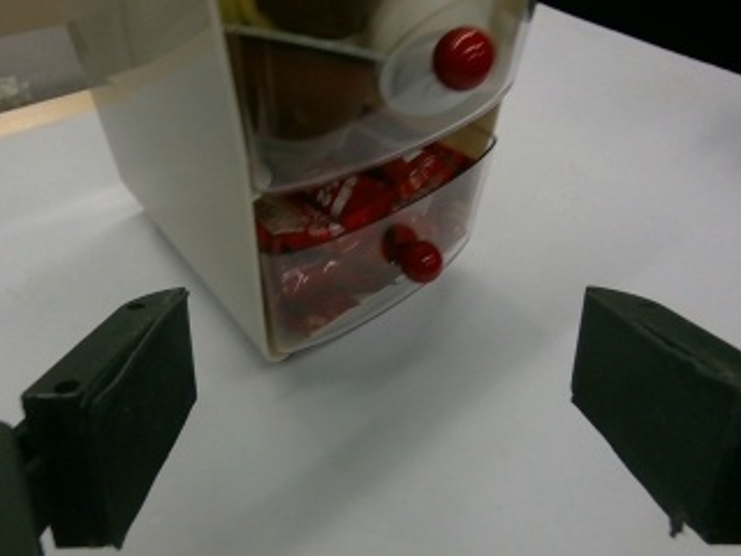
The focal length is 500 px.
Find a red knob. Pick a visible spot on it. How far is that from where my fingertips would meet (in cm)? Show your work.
Where the fingertips would meet: pixel (390, 306), depth: about 11.2 cm
Red knob: pixel (466, 49), depth: about 13.6 cm
Ahead = object depth - fingertip depth = 13.6 - 11.2 = 2.4 cm
Right of the fingertips: about 2.3 cm
Down from the fingertips: about -6.9 cm
Total distance = sqrt(ahead^2 + right^2 + down^2) = sqrt(2.4^2 + 2.3^2 + (-6.9)^2) = 7.7 cm
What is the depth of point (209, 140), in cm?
15.1
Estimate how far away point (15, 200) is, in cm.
31.1
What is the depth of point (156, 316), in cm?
8.5
